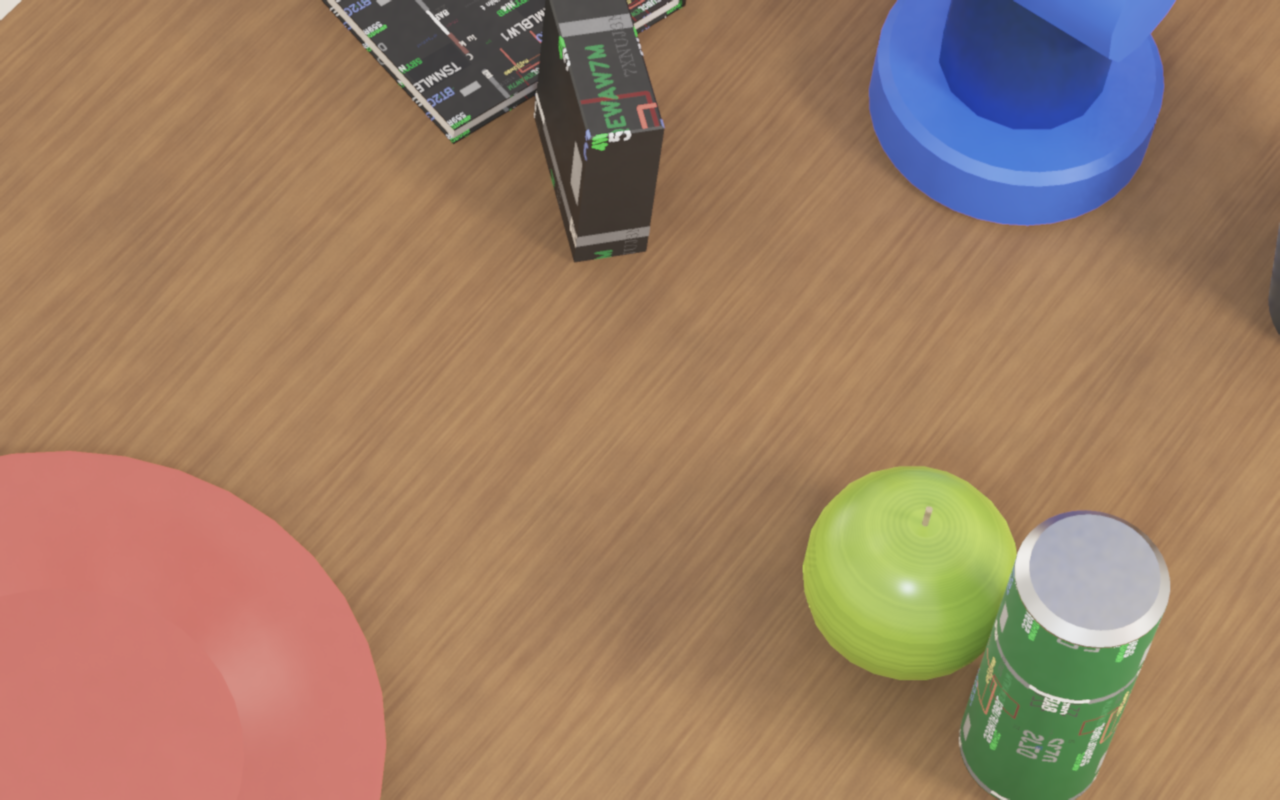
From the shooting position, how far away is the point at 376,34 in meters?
1.544

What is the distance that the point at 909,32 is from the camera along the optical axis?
153.6 centimetres

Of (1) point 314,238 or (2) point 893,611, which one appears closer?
(2) point 893,611

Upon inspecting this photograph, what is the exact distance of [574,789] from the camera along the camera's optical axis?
1385 mm

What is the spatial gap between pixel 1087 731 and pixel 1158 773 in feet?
0.257

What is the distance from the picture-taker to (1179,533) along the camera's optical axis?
146.3cm

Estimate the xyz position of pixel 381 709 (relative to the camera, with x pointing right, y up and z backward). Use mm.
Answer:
(-93, -111, -1376)

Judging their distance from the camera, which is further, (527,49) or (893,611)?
(527,49)

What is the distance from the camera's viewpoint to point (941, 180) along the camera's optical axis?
4.984ft

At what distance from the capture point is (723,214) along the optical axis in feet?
5.000

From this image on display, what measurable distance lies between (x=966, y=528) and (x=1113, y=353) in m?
0.160

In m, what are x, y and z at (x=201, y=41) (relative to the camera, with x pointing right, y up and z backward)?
(-0.177, 0.145, -1.548)

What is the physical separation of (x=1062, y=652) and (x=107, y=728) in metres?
0.347

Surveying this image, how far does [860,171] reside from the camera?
154.1 centimetres

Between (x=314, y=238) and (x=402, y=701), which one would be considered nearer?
(x=402, y=701)

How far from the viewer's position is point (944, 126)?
1512 mm

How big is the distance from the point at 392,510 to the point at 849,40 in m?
0.293
